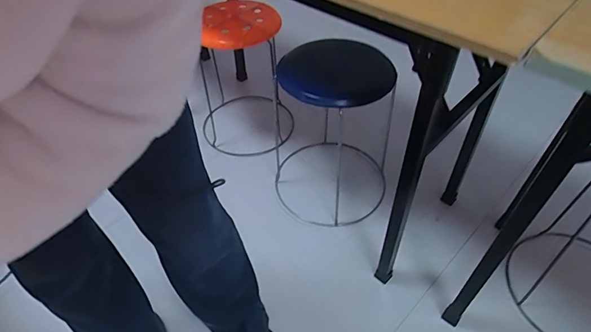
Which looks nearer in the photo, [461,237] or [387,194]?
[461,237]

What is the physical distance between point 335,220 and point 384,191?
22.1 cm

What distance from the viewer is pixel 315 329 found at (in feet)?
3.678

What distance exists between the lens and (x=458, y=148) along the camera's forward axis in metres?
1.089

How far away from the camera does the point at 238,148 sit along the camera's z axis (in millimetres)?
1380

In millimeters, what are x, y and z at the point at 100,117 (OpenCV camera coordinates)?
(-122, -30, 253)

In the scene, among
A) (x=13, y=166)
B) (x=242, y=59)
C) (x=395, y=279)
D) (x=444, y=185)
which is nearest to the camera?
(x=13, y=166)

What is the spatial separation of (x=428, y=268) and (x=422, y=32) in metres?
0.718

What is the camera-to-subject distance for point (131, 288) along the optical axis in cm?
80.1

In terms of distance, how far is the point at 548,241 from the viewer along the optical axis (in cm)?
120.7

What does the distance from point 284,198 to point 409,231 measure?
0.402 m

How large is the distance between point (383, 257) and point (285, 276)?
13.09 inches

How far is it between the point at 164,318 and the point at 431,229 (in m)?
0.774

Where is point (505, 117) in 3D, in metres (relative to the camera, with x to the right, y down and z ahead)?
(0.528, -0.121, 1.018)

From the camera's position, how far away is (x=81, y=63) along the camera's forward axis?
8.97 inches

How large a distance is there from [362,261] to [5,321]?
88.8cm

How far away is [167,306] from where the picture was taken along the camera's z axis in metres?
1.005

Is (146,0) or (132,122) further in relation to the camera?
(132,122)

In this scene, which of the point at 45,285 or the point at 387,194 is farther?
the point at 387,194

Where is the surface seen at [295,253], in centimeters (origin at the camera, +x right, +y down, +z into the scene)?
(0.1, 26.6, 122.8)

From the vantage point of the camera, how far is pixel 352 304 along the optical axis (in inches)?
43.51

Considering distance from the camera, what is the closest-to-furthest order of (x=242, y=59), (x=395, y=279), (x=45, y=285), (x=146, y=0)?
(x=146, y=0)
(x=45, y=285)
(x=395, y=279)
(x=242, y=59)

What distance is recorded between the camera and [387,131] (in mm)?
1248
